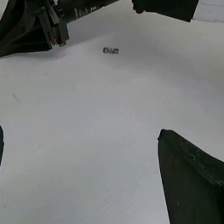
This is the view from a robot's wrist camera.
The range from the camera to the point at (68,125) is forty-five centimetres.
Measured from the camera, the point at (7,95) is forty-two centimetres away.
The point at (32,71) sits forty-five centimetres from the camera.
